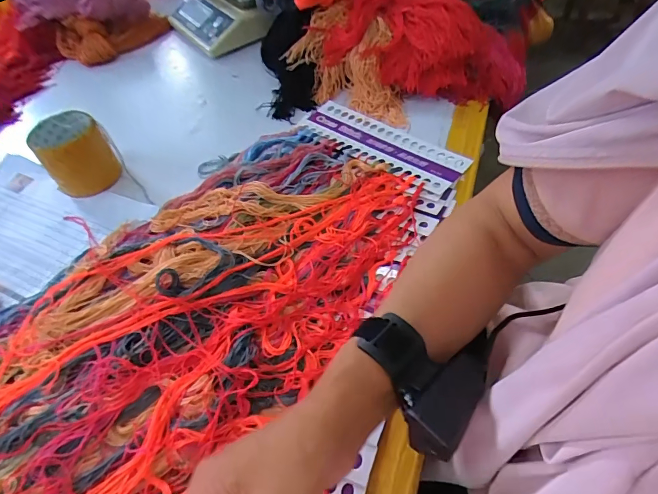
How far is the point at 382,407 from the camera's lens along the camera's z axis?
26.7 centimetres

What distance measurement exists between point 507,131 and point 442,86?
1.120ft

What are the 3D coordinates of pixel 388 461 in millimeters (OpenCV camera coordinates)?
(47, 168, 316)

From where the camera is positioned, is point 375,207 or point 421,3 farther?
point 421,3

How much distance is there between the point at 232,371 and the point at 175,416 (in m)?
0.056

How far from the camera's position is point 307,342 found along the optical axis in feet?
1.207

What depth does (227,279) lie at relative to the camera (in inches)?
15.94

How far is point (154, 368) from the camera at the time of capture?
0.350m

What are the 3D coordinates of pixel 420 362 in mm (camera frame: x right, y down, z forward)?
(62, 78, 273)

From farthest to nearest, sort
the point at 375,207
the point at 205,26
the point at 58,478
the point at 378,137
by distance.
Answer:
the point at 205,26
the point at 378,137
the point at 375,207
the point at 58,478

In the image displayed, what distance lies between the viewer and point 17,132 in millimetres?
705

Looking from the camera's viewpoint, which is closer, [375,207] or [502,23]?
[375,207]

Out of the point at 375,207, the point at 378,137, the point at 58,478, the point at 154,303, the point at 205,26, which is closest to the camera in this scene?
the point at 58,478

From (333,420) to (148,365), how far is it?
19.5 centimetres

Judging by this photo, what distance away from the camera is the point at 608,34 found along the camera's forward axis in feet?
6.677

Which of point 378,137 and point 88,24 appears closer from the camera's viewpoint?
point 378,137

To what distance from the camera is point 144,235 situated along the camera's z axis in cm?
46.7

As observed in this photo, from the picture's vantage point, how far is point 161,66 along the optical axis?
2.603 ft

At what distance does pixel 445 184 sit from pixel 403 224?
0.080 meters

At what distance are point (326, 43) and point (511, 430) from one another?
596mm

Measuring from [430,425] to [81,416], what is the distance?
27.8 centimetres

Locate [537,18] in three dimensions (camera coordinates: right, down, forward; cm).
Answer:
(39.2, -42.8, 75.6)

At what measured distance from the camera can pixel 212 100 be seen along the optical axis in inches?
26.53
